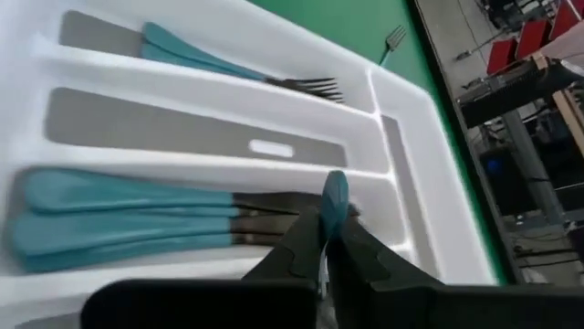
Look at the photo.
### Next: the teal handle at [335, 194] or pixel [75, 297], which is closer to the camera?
The teal handle at [335, 194] is closest.

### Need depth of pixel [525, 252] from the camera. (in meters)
Somewhere near 2.443 meters.

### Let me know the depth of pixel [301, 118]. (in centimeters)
That's 25.5 centimeters.

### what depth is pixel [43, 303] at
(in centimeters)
Close to 12.8 centimeters.

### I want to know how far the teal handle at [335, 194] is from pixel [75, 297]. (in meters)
~0.131 meters

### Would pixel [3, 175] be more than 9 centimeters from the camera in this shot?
Yep

